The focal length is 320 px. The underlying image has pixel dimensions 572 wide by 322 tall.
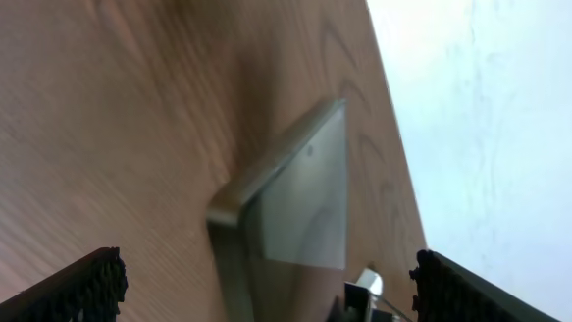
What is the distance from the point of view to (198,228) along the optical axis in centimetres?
35.0

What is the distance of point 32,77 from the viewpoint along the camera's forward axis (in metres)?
0.225

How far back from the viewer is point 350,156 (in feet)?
1.733

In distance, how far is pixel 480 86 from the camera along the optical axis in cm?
45.9

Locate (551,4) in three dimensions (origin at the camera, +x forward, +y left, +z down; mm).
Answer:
(345, -285, -168)

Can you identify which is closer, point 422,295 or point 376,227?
point 422,295

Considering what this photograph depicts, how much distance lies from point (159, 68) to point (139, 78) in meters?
0.020

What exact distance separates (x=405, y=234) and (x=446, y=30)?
0.478 m

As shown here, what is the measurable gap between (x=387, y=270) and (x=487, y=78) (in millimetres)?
456

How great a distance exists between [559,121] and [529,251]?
1.113ft

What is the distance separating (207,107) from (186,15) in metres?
0.089

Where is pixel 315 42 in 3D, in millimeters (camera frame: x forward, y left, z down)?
(416, -38, -155)

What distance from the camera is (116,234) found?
0.289 meters

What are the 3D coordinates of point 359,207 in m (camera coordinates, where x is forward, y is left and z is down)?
(0.582, -0.132, 0.084)

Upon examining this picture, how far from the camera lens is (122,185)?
28.4cm

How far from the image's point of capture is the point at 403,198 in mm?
706

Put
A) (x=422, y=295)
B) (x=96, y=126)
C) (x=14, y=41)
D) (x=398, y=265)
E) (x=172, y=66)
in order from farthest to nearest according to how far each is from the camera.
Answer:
(x=398, y=265) → (x=172, y=66) → (x=96, y=126) → (x=14, y=41) → (x=422, y=295)

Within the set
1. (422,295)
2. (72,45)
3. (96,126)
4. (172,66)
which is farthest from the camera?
(172,66)

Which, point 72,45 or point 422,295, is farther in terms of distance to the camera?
point 72,45

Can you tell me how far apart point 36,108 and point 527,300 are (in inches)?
39.28

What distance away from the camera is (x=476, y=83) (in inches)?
18.04

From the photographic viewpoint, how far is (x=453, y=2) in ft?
1.307

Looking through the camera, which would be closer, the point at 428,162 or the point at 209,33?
the point at 209,33
